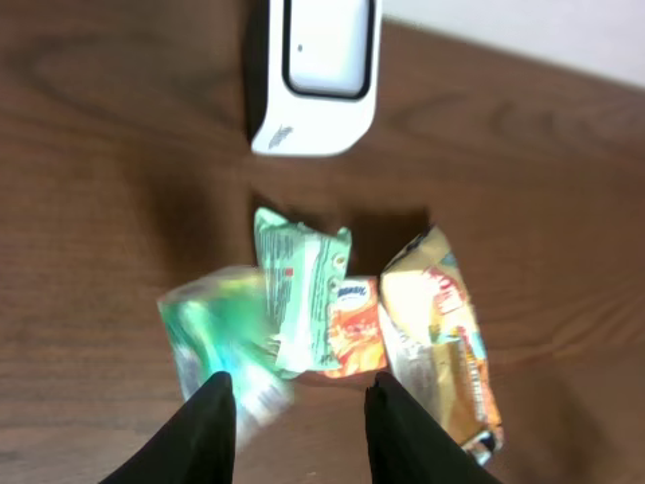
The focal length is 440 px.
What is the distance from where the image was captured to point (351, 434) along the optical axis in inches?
14.16

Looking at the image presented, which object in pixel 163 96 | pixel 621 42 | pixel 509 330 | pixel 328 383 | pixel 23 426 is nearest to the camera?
pixel 23 426

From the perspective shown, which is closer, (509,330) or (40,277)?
(40,277)

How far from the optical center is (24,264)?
26.0 cm

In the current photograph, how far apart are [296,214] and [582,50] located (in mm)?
414

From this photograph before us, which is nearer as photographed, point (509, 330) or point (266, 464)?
point (266, 464)

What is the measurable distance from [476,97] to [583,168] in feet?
0.619

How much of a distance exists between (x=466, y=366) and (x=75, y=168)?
12.14 inches

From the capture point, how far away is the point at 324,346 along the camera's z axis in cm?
30.9

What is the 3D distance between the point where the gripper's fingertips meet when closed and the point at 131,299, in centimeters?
22.9

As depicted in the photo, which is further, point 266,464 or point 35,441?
point 266,464

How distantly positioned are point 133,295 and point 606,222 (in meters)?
0.562

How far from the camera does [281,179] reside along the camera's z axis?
13.90 inches

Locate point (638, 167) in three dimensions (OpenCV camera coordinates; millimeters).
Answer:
(433, -102, 620)

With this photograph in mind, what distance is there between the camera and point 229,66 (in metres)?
0.341

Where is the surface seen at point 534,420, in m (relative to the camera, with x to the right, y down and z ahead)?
(0.219, 0.185, 0.464)

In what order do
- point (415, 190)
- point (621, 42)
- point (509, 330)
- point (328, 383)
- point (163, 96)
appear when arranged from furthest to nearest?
point (621, 42) → point (509, 330) → point (415, 190) → point (328, 383) → point (163, 96)

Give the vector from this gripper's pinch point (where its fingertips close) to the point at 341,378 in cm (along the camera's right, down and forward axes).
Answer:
(2.2, 7.8, 26.5)

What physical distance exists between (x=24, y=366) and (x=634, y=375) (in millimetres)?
651

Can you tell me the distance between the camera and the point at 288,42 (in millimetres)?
284

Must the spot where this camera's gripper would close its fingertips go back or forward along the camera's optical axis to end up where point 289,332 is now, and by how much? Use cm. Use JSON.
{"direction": "forward", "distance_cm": 20.2}

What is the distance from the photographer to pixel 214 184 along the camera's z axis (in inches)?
12.80

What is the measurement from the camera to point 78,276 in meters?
0.274

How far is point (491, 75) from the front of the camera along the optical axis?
49.2 cm

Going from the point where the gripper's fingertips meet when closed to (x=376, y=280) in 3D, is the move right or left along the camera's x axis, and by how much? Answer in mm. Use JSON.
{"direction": "right", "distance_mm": 49}

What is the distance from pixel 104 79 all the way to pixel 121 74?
0.042ft

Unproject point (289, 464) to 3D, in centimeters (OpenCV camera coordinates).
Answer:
(-2.6, 17.0, 33.1)
